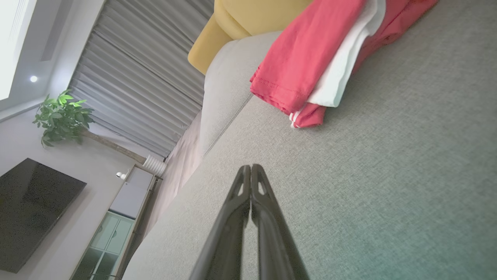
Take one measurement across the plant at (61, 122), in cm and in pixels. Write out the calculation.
Actual size ≈ 75.2 cm
Opposite edges: (48, 146), (73, 101)
Size in the image = √((73 − 48)² + (146 − 101)²) = 51 px
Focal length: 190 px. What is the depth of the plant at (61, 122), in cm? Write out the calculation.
Distance from the camera = focal length × actual size ÷ size in the image = 190 × 75.2 ÷ 51 = 280.2 cm
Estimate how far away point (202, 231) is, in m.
0.272
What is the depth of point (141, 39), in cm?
308.1
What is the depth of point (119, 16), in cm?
288.6
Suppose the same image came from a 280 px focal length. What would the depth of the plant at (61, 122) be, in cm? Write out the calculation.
Distance from the camera = focal length × actual size ÷ size in the image = 280 × 75.2 ÷ 51 = 412.9 cm
